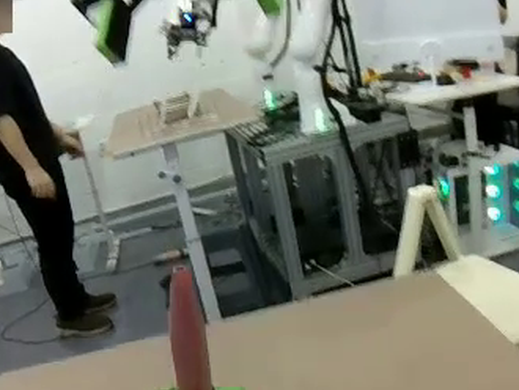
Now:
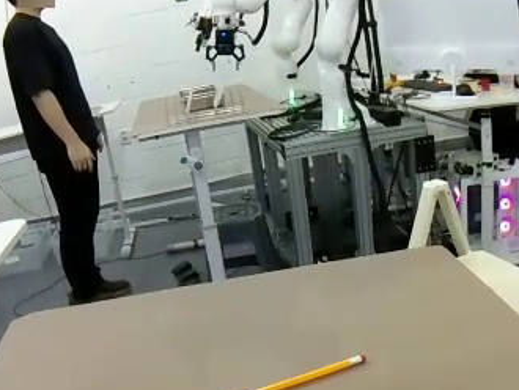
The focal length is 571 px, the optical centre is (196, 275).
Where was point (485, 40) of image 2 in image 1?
[463, 28]
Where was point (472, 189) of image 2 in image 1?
[459, 180]
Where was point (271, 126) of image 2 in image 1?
[249, 131]
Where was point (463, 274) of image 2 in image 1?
[457, 304]
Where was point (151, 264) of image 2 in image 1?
[138, 277]
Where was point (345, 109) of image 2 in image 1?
[322, 110]
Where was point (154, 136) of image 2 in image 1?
[130, 152]
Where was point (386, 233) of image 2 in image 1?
[373, 231]
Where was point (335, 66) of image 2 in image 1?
[310, 67]
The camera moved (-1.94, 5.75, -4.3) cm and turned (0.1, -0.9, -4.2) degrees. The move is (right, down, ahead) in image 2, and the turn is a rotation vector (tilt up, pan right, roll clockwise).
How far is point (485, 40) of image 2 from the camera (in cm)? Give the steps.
Same point in image 1: (463, 28)
Lens distortion: too large to triangulate
Depth: about 202.0 cm
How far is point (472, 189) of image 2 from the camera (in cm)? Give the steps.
Same point in image 1: (459, 180)
Lens distortion: too large to triangulate
Depth: about 232.2 cm
